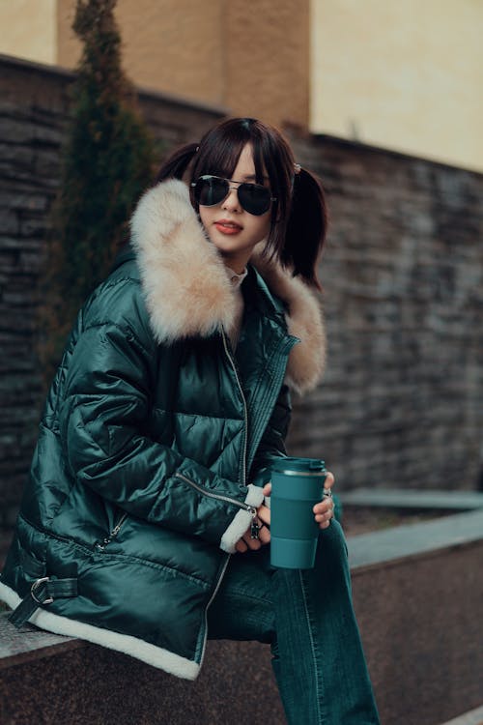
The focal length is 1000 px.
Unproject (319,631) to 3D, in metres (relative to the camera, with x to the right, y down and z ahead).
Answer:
(0.18, 0.61, 2.27)

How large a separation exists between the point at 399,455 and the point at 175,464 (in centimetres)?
489

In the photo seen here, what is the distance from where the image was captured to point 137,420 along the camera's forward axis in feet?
7.13

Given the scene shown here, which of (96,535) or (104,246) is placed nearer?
(96,535)

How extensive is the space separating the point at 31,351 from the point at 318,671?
7.96 ft

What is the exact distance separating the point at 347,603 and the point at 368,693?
8.0 inches

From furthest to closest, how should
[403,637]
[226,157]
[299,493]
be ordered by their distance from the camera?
[403,637] → [226,157] → [299,493]

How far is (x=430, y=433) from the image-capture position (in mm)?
7160

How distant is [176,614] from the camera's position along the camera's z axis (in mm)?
2107

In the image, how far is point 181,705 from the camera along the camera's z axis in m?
2.61

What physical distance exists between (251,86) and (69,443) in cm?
396

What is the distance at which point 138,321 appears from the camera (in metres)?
2.21

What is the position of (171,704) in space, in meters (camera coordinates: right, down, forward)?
(-0.18, 0.88, 2.57)

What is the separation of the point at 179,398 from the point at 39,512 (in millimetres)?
405

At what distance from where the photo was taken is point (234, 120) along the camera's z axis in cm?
246

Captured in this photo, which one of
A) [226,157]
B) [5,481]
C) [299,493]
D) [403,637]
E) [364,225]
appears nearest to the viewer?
[299,493]

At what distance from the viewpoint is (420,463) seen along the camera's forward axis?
7.07 meters

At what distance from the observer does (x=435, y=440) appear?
7.21 meters

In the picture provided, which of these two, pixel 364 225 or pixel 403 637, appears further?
pixel 364 225

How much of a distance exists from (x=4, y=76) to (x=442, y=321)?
158 inches

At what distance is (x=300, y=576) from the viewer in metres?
2.29

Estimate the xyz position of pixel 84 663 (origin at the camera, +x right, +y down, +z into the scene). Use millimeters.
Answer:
(-359, 689, 2281)

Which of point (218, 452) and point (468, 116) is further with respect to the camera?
point (468, 116)
